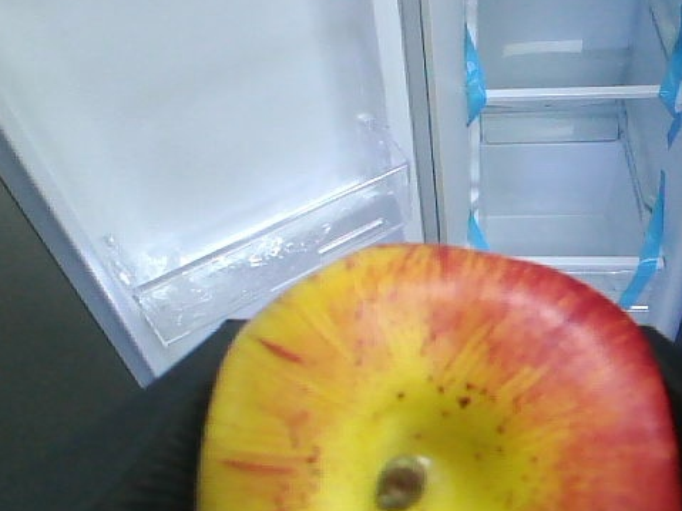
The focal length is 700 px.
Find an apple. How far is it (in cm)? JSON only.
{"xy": [442, 377], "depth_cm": 8.9}
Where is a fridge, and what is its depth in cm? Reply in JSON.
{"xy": [558, 22], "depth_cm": 126.4}
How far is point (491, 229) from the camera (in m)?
1.35
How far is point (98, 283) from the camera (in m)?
0.62
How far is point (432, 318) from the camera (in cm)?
9.2
